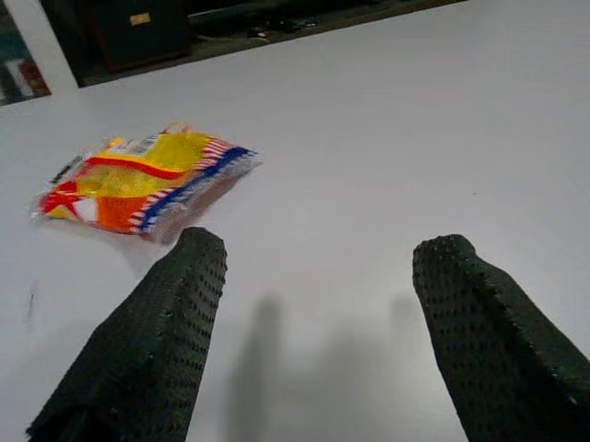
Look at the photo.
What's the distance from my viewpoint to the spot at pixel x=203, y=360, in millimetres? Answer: 82 mm
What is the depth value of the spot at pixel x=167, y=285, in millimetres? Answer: 72 mm
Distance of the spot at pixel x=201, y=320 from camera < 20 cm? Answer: yes
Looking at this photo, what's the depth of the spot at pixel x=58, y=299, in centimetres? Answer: 18.8 cm
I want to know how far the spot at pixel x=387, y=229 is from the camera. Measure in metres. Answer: 0.205 m
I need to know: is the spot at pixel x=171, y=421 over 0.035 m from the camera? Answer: yes
